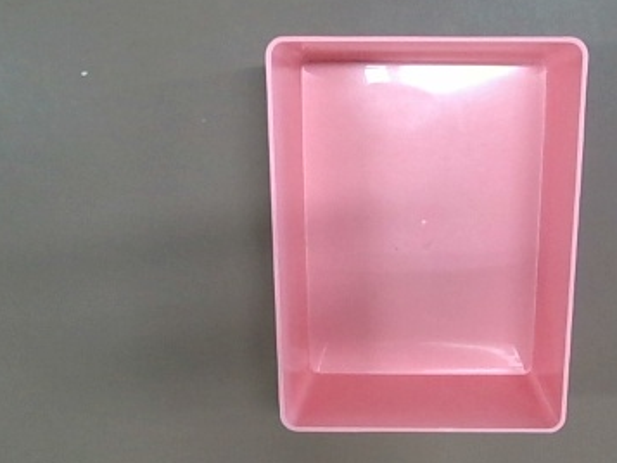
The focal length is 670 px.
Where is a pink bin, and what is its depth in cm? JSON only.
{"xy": [426, 156], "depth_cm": 61.5}
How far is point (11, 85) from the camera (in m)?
0.606
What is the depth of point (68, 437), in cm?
68.9
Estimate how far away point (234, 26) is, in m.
0.590
